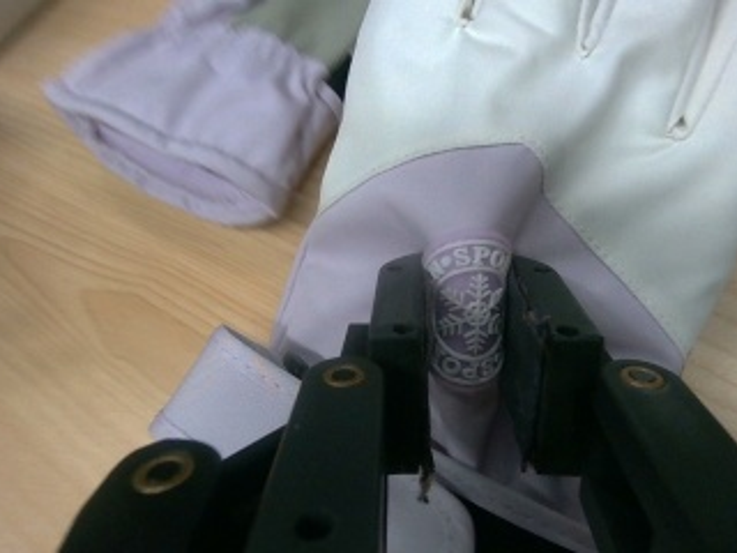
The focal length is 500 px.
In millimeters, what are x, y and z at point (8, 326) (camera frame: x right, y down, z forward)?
(-143, 20, 213)

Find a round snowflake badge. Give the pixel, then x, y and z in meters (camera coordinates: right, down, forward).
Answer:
(468, 312), at (0.019, 0.007, 0.092)

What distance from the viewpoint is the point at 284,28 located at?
198 mm

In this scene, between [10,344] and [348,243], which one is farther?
[10,344]

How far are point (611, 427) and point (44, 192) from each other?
0.850ft

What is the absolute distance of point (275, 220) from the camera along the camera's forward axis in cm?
19.9

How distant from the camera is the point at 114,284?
0.207m

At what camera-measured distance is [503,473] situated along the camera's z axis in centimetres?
8.9

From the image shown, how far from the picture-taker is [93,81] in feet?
0.635

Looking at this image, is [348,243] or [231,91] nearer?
[348,243]

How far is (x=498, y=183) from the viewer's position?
0.091 meters

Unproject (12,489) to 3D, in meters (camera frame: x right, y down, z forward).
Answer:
(-0.120, 0.072, 0.181)

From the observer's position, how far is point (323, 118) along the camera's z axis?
7.46 inches

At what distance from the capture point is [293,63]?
0.621ft

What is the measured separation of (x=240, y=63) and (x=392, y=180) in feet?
0.398

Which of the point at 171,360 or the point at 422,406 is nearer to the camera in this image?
the point at 422,406

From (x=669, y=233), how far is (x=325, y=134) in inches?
5.14

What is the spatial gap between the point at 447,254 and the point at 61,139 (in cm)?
23.7
